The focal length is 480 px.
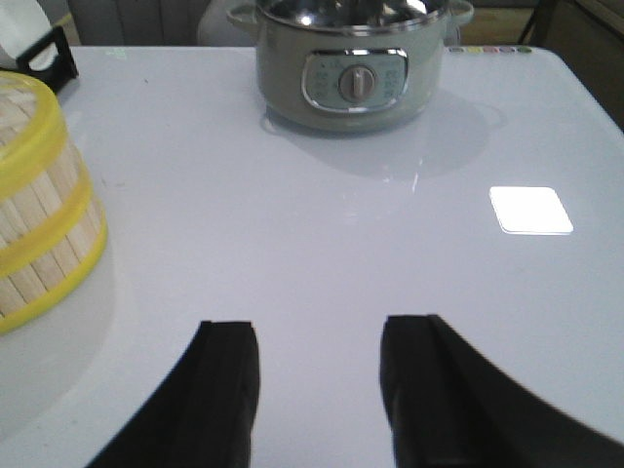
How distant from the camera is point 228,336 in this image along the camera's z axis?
4.11 inches

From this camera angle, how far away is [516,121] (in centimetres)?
63.6

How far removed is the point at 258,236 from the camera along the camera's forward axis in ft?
1.551

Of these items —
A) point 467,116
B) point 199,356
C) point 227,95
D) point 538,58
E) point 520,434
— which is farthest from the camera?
point 538,58

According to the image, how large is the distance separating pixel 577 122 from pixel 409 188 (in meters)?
0.279

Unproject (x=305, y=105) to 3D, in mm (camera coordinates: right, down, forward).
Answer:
(-4, -139, 572)

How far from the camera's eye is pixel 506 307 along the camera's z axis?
40.3cm

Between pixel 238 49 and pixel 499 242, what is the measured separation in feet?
1.847

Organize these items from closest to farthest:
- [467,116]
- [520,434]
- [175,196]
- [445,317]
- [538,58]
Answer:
[520,434] < [445,317] < [175,196] < [467,116] < [538,58]

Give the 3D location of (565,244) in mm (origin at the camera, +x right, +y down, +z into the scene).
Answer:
(244, 21, 461)

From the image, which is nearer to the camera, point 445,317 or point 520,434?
point 520,434

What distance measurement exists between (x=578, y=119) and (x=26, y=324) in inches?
26.37

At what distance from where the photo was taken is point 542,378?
358 millimetres

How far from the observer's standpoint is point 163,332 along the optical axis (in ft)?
1.288

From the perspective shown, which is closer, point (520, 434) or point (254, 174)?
point (520, 434)

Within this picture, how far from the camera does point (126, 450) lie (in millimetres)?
72

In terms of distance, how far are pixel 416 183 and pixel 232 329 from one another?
0.451 metres

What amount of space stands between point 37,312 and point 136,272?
0.275 ft

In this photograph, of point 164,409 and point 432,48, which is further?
point 432,48

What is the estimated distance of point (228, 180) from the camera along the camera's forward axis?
545 millimetres

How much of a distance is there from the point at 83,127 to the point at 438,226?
47.0 cm

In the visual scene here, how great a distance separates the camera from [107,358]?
0.376 meters

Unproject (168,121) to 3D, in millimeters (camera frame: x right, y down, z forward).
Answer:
(-188, -135, 644)
